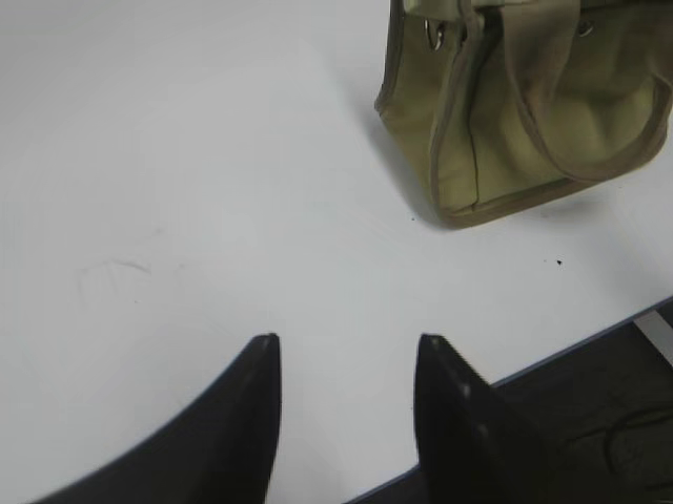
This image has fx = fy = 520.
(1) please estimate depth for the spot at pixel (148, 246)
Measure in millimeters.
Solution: 327 millimeters
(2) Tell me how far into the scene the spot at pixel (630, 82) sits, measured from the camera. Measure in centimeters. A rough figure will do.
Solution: 31 centimeters
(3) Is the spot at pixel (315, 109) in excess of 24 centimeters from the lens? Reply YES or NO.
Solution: YES
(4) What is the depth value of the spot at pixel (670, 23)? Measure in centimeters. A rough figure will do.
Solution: 28 centimeters
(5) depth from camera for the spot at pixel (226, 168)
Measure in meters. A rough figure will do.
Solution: 0.37 meters
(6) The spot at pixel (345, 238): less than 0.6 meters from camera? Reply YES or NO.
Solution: YES
